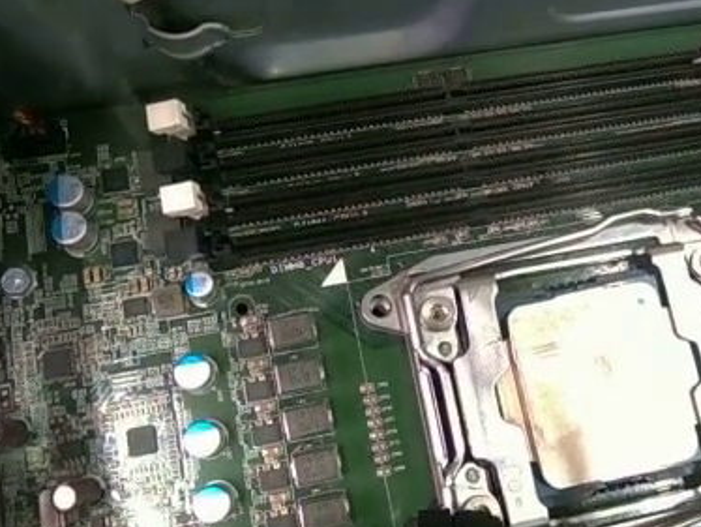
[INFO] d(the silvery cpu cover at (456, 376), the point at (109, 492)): 8 centimetres
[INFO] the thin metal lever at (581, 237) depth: 18 centimetres
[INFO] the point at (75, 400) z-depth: 17 centimetres
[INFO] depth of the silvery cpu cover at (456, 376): 17 centimetres
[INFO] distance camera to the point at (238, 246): 18 centimetres
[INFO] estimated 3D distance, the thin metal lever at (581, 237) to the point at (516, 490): 6 centimetres
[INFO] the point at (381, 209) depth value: 18 centimetres
